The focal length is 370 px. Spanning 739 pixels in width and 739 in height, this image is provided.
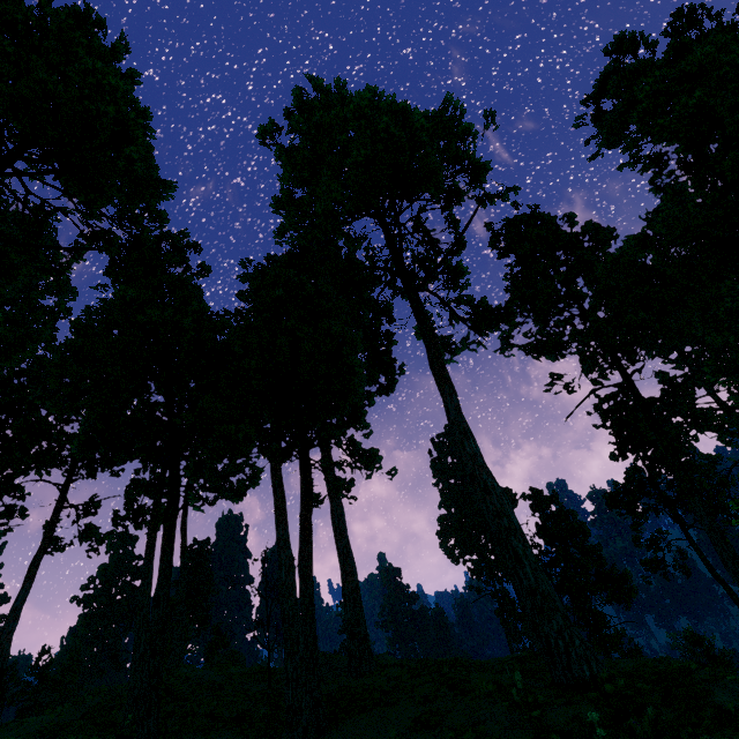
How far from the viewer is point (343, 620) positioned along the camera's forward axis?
241 ft

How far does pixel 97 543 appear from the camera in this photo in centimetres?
2928

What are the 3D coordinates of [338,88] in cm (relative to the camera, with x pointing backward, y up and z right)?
(-2705, 2058, -224)

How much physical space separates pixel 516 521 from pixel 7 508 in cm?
3516

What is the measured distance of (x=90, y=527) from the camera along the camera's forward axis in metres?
30.0

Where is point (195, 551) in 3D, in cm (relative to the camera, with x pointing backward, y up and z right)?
(-6506, -3202, -3060)

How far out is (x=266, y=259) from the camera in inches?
955

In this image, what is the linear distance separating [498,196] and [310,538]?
22.9 m

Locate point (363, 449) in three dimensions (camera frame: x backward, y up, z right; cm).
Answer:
(-1897, -412, -33)

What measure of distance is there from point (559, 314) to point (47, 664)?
207 feet

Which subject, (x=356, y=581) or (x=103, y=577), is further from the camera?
(x=103, y=577)

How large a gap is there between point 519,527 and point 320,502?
22.1 metres

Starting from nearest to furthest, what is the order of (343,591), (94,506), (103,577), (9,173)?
1. (9,173)
2. (343,591)
3. (94,506)
4. (103,577)

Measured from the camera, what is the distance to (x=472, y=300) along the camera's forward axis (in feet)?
72.0

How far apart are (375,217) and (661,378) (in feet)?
180

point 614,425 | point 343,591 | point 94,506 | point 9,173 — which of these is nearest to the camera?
point 9,173

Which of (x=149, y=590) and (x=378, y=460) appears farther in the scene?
(x=149, y=590)

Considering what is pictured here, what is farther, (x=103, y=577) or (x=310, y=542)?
(x=103, y=577)

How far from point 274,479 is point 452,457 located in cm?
5900

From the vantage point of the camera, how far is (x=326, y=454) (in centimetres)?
2664

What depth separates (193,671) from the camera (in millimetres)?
27422

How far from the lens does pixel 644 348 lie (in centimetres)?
2970
